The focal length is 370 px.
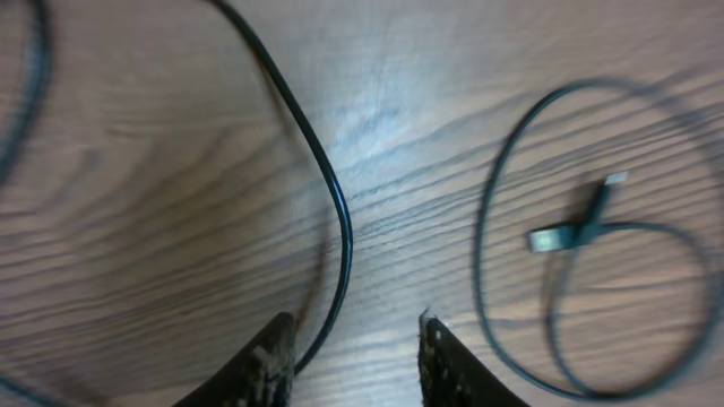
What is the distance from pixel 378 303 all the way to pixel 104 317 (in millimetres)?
138

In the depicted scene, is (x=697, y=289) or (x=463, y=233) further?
(x=697, y=289)

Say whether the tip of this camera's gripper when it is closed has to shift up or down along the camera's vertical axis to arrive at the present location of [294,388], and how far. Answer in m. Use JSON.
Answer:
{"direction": "down", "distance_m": 0.066}

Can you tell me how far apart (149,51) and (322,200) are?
109 millimetres

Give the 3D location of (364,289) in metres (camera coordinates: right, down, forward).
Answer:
(0.001, 0.046, 0.200)

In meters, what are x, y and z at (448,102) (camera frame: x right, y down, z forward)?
(0.046, -0.055, 0.197)

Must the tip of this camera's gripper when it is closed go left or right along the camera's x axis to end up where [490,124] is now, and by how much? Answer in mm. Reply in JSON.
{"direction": "right", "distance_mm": 71}

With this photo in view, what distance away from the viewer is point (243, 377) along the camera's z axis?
62 millimetres

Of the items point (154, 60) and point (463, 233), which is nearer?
point (154, 60)

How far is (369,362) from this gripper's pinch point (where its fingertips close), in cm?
12.1

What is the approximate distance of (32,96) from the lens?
167 mm

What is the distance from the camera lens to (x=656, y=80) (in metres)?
0.215

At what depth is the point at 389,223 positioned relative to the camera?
198 mm

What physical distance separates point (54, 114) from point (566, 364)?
1.008 ft

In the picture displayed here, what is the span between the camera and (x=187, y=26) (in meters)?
0.175

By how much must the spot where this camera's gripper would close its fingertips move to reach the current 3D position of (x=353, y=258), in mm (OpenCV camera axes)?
(-4, -5, 102)

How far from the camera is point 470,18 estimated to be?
195mm

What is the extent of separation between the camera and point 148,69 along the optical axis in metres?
0.174

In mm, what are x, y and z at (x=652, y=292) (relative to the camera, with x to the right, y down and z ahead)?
(181, 55, 227)

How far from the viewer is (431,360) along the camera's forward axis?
0.259 feet

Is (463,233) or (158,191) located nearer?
(158,191)

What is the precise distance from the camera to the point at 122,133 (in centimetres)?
17.4

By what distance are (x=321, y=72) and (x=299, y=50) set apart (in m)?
0.015

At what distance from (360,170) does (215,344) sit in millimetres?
118

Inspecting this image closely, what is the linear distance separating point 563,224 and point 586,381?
0.102 meters
